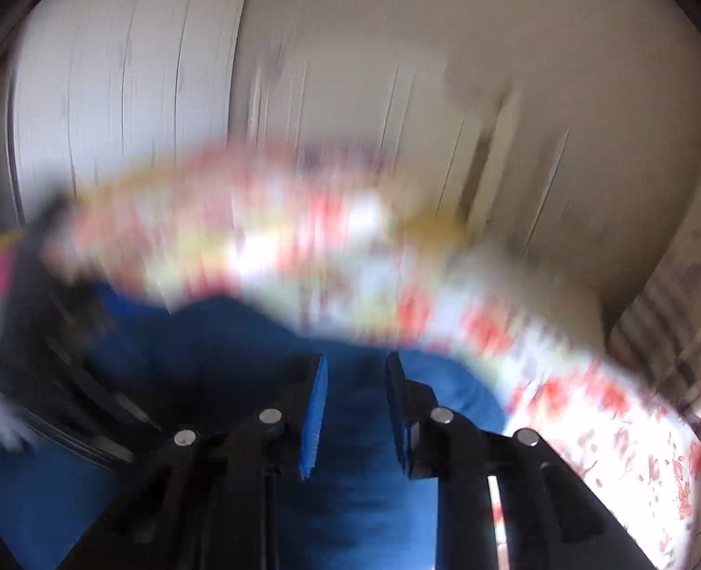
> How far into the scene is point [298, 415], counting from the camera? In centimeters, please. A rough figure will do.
8 centimeters.
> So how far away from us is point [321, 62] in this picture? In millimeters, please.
1093 millimeters.
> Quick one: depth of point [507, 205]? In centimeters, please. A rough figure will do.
90 centimeters.
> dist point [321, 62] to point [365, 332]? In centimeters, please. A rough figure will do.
141 centimeters.
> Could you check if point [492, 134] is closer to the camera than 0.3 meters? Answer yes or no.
No.
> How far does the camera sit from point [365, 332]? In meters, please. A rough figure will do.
0.28 meters.
